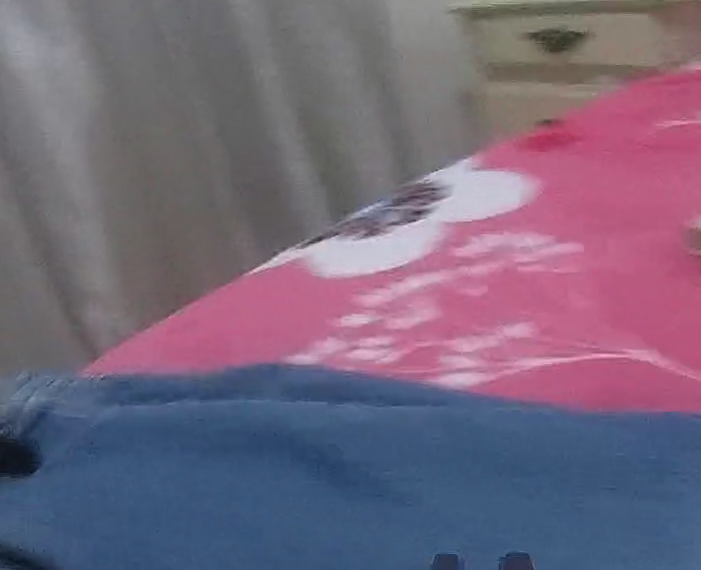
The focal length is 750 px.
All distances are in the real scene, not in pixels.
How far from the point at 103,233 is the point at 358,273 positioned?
2.979ft

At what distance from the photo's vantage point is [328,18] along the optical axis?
1.430 meters

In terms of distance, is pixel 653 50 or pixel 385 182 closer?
pixel 653 50

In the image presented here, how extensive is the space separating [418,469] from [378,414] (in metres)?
0.034

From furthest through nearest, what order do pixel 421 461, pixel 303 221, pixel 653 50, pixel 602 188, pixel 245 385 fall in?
pixel 303 221
pixel 653 50
pixel 602 188
pixel 245 385
pixel 421 461

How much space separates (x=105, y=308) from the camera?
1.313 metres

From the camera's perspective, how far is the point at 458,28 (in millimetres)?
1591

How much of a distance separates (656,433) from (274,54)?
1247 mm

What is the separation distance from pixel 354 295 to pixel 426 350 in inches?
3.59

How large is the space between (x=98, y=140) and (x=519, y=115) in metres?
0.831

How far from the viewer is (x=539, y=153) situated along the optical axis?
0.631 meters

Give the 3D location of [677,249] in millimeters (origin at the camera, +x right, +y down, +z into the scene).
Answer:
(201, -26, 435)

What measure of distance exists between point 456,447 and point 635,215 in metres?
0.298

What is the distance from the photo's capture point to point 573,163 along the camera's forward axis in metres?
0.596

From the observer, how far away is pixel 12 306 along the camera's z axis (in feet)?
3.977

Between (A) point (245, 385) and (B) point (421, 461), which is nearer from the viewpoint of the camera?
(B) point (421, 461)

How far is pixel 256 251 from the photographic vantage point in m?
1.489

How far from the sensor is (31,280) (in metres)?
1.227

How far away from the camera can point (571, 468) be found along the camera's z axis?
0.236 m

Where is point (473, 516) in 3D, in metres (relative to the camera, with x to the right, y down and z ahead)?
(0.037, 0.072, 0.222)

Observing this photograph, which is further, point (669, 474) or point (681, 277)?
point (681, 277)

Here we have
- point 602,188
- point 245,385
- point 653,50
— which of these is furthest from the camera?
point 653,50

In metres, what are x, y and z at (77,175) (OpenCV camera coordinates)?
(-0.478, -0.199, 1.238)
